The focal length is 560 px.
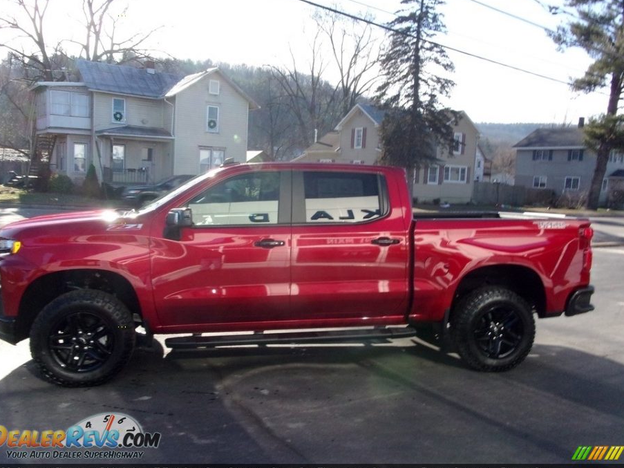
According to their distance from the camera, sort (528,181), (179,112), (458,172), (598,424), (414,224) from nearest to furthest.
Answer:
1. (598,424)
2. (414,224)
3. (179,112)
4. (458,172)
5. (528,181)

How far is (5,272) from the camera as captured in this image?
472 cm

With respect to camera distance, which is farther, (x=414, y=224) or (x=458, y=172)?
(x=458, y=172)

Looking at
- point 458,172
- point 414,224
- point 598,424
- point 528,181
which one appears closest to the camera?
point 598,424

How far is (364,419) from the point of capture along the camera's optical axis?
4.37m

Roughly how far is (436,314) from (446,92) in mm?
32771

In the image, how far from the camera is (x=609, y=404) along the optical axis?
482 centimetres

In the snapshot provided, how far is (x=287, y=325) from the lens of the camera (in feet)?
17.2

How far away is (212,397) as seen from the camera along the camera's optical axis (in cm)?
477

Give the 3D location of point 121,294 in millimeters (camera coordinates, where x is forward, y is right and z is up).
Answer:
(5242, -1776, -562)

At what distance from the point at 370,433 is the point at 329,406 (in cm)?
56

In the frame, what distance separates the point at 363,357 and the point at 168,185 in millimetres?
22094

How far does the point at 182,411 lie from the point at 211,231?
1516 mm

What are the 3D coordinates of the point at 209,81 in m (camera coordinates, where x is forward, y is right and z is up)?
(37.82, -6.96, 10.28)

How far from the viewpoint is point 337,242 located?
16.8 ft

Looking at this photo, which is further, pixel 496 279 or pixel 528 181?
pixel 528 181

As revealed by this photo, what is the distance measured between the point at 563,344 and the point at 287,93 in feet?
181

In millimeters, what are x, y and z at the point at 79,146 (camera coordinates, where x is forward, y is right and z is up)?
(36883, -15302, 5784)

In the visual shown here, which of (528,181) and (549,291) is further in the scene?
(528,181)

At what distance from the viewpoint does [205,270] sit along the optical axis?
16.2ft

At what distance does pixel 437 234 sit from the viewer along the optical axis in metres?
5.32

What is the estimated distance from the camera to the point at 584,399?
4927 mm

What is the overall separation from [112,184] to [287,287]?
32069mm
